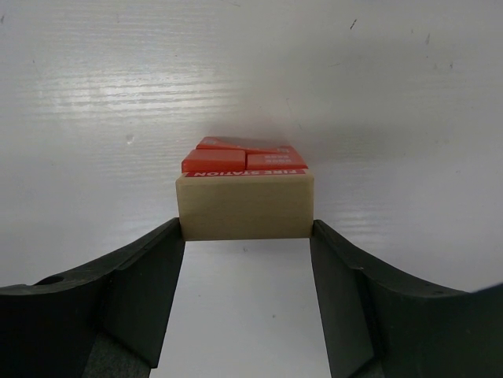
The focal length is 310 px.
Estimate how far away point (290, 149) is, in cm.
19.2
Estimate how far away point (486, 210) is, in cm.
21.8
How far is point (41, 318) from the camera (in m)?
0.053
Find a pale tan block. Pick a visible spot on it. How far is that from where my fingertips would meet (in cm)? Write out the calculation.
Where the fingertips would meet: pixel (246, 226), depth: about 14.9 cm
Pale tan block: pixel (268, 206), depth: about 13.4 cm
Forward = object depth - fingertip depth = 13.4 - 14.9 = -1.5 cm
Right of the fingertips: about 1.0 cm
Down from the fingertips: about -1.0 cm
Total distance = sqrt(forward^2 + right^2 + down^2) = sqrt((-1.5)^2 + 1.0^2 + (-1.0)^2) = 2.1 cm
